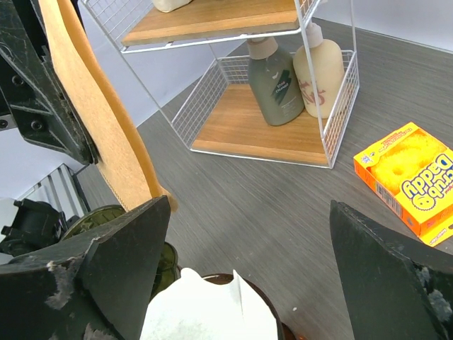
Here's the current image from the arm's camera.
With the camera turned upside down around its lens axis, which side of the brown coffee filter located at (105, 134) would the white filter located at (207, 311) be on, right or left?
left
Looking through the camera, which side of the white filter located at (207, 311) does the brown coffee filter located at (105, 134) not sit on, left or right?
right
